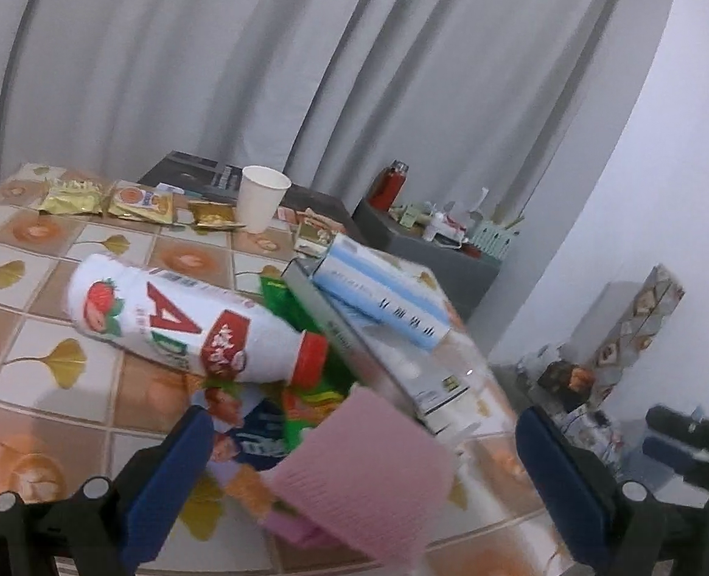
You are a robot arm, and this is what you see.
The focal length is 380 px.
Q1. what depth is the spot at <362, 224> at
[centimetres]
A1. Estimated at 132.3 cm.

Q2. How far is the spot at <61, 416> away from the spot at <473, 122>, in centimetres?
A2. They're about 155.1 cm apart.

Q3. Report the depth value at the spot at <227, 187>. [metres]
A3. 0.838 m from the camera.

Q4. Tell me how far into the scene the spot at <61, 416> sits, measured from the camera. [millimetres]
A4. Somewhere near 180 mm.

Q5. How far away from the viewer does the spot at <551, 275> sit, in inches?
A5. I'd say 55.6 in.

